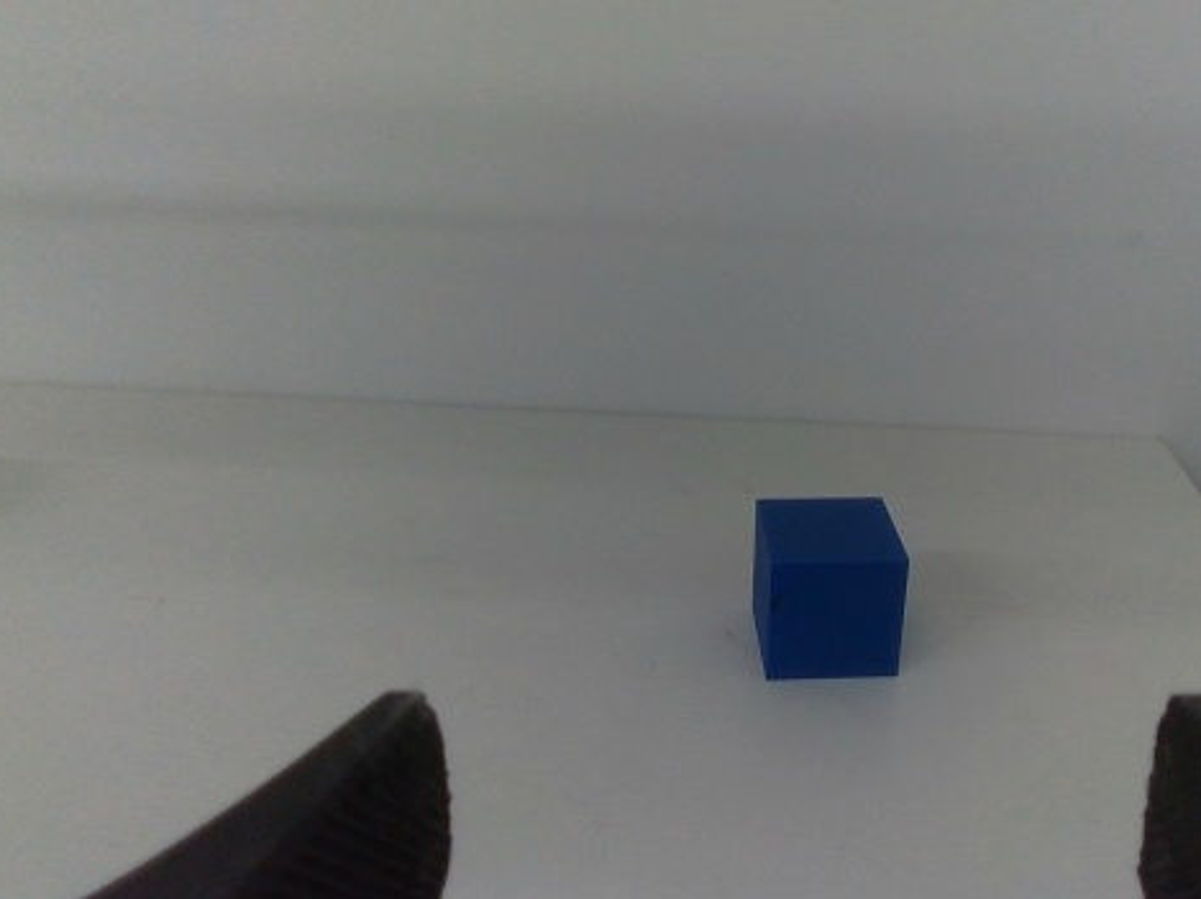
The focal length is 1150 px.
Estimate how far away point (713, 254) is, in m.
0.631
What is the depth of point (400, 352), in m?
0.667
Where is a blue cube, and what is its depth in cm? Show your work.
Location: (825, 587)
Edge pixels: (830, 498), (830, 677)
Size in pixels = 677 - 498 = 179 px
True size ≈ 6.8 cm
Distance = focal length · true size / size in pixels = 1150 · 6.8 / 179 = 43.7 cm
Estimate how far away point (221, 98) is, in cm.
61.4
